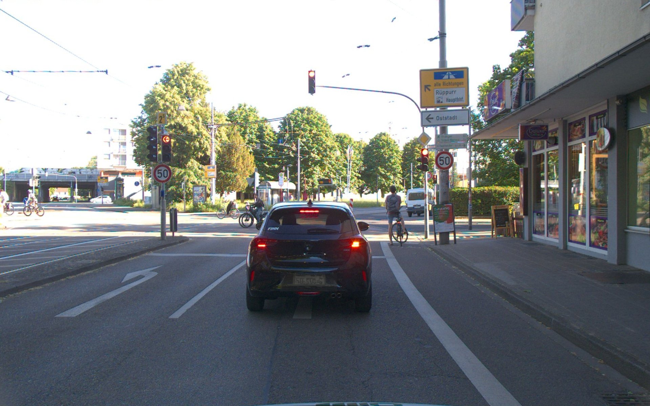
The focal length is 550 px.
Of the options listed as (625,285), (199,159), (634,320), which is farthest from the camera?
(199,159)

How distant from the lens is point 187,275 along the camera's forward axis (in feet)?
34.4

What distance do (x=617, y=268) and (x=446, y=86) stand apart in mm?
8947

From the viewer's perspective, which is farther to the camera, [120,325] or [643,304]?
[643,304]

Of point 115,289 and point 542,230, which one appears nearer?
point 115,289

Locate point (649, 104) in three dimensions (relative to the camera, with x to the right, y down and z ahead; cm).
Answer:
(573, -162, 981)

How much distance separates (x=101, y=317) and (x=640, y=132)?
10.0 meters

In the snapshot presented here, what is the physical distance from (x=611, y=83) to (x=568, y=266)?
10.9 feet

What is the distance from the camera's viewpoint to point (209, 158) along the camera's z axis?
62.7m

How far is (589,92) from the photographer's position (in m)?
10.4

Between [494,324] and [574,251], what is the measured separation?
288 inches

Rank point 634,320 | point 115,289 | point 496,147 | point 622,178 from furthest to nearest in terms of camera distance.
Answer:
point 496,147
point 622,178
point 115,289
point 634,320

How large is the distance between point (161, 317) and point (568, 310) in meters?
5.15

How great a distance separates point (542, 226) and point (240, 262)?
892 cm

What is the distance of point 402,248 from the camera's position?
16400 mm

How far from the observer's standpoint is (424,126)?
1759 centimetres

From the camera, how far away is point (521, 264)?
436 inches

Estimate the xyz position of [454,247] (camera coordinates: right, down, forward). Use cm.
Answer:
(346, 128, 1525)

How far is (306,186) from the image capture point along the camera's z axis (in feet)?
247

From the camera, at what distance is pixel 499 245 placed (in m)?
15.2

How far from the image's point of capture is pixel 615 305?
698cm

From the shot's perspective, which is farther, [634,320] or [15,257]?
[15,257]

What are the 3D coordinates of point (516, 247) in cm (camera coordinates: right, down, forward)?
(493, 121, 1449)
